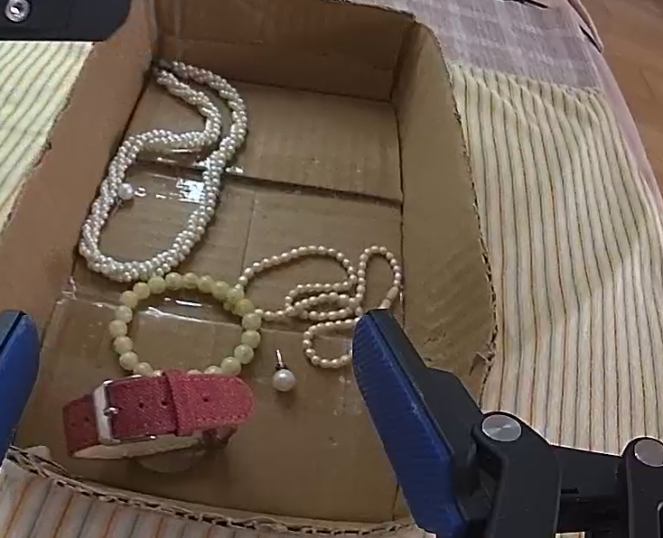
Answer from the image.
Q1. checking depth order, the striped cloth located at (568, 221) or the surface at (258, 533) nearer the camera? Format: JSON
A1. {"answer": "surface at (258, 533)"}

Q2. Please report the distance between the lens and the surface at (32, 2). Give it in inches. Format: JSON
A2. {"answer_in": 3.4}

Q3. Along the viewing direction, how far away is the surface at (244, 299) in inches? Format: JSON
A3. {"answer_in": 9.3}

